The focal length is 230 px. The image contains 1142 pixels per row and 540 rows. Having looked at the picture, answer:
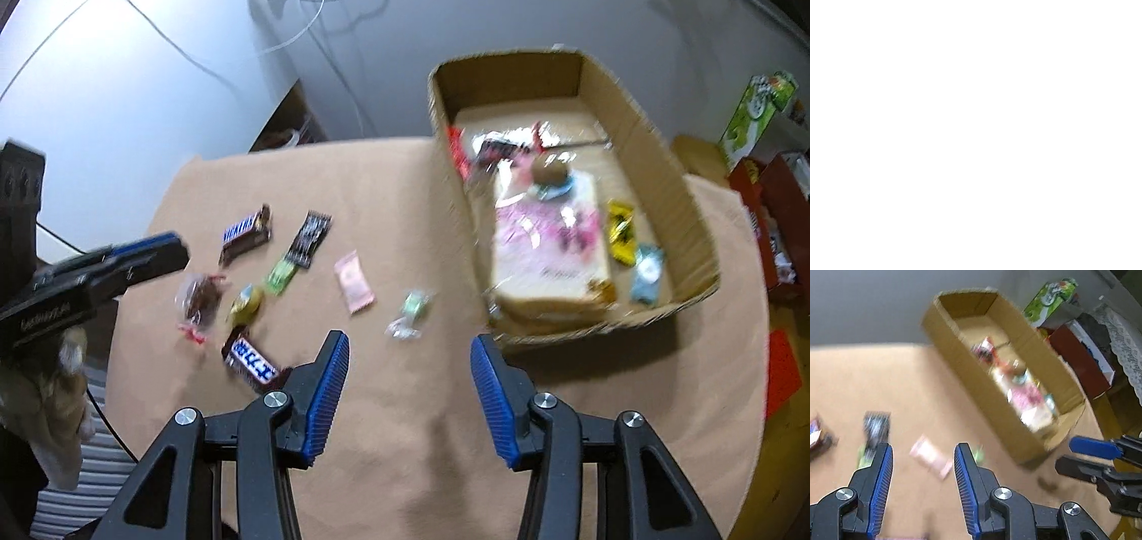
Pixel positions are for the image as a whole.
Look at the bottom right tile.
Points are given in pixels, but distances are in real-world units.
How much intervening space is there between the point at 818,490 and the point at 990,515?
18.6cm

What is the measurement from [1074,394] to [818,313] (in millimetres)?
721

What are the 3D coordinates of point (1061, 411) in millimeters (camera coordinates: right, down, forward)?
(155, 13, 405)

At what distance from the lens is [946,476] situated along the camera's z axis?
0.837 feet

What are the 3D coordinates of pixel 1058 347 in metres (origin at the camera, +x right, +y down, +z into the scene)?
(0.337, -0.220, 0.875)

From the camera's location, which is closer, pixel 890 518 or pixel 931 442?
pixel 890 518

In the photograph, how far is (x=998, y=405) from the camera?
28.1cm

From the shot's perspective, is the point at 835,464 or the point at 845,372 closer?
the point at 835,464

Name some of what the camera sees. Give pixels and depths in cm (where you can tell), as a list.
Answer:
- pale wall (871, 282): 55.2 cm
- lace cloth (1129, 361)

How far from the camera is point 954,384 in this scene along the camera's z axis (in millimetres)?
321

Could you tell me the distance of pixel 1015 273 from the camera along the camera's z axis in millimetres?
739

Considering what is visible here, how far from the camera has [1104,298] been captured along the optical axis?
99.6cm

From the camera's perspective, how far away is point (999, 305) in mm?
412

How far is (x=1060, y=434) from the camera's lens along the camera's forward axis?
0.31 metres

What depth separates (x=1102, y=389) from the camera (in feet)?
2.70

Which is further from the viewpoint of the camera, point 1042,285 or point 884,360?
point 1042,285

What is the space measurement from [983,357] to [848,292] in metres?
0.50

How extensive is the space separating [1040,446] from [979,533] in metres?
0.21
